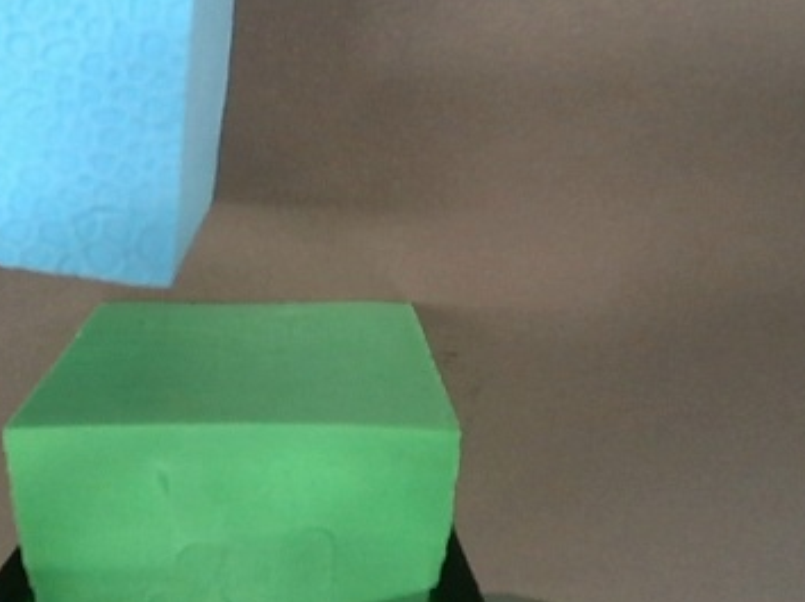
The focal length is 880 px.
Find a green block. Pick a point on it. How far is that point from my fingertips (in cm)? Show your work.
Where the fingertips would meet: pixel (245, 576), depth ≈ 16.4 cm
Green block: pixel (235, 471), depth ≈ 12.1 cm
Ahead = object depth - fingertip depth = 12.1 - 16.4 = -4.3 cm
Right of the fingertips ≈ 0.1 cm
Down from the fingertips ≈ -3.1 cm
Total distance = √(ahead² + right² + down²) = √((-4.3)² + 0.1² + (-3.1)²) = 5.3 cm
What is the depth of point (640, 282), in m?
0.17
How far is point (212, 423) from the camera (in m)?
0.12
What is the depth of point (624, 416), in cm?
18.0
